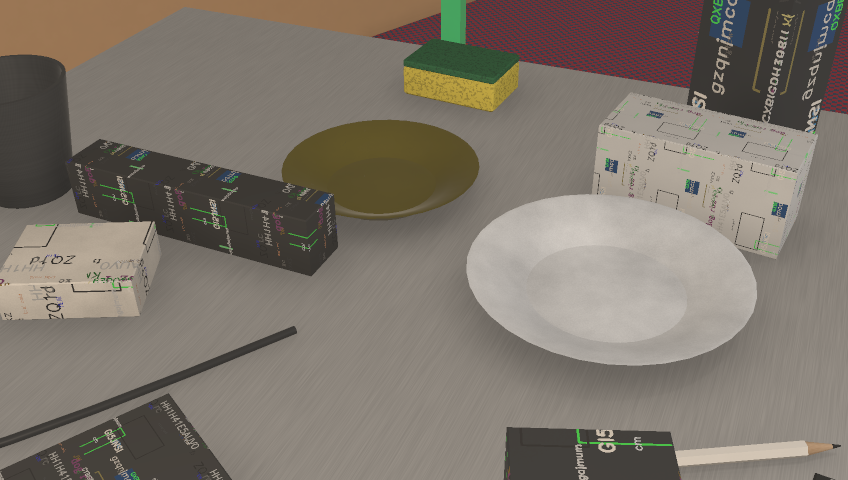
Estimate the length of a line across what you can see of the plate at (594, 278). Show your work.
Physical size: about 17.8 cm
Opposite edges: (467, 263), (756, 297)
Apparent size = sqrt((756 - 467)^2 + (297 - 263)^2) = 291 px
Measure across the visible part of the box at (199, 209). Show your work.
Physical size: about 5.6 cm
Opposite edges: (192, 243), (210, 165)
Apparent size = sqrt((210 - 192)^2 + (243 - 165)^2) = 80 px
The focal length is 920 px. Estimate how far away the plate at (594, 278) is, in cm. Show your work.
Distance = focal length * physical size / apparent size = 920 * 17.8 / 291 = 56.3 cm
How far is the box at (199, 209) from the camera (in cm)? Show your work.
Distance = focal length * physical size / apparent size = 920 * 5.6 / 80 = 64.4 cm
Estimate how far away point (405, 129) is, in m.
0.750
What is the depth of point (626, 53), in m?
3.208
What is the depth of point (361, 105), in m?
0.827
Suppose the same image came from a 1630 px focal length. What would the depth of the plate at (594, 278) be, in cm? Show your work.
Distance = focal length * physical size / apparent size = 1630 * 17.8 / 291 = 99.7 cm
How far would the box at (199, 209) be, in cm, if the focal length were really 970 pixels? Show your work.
Distance = focal length * physical size / apparent size = 970 * 5.6 / 80 = 67.9 cm
